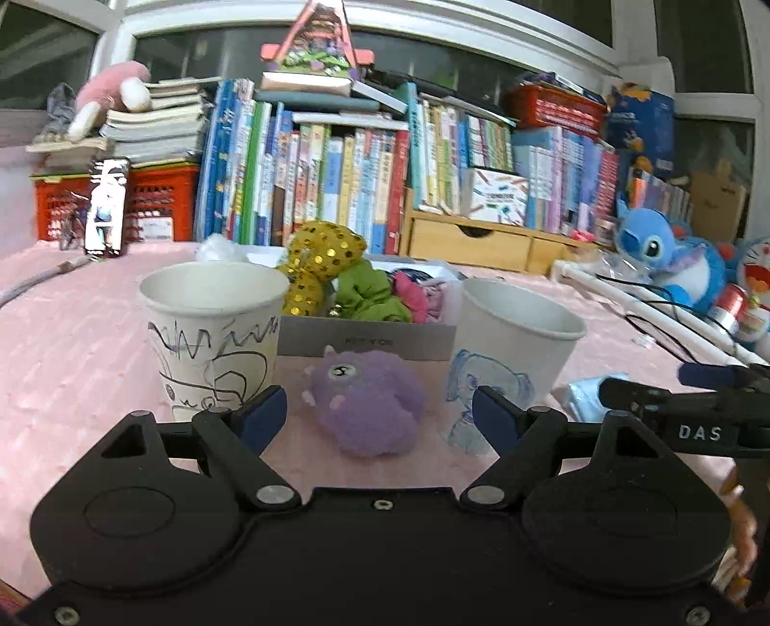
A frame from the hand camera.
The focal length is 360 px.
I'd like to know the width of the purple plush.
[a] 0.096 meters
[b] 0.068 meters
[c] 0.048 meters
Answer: b
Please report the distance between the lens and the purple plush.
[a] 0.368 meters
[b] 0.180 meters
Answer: b
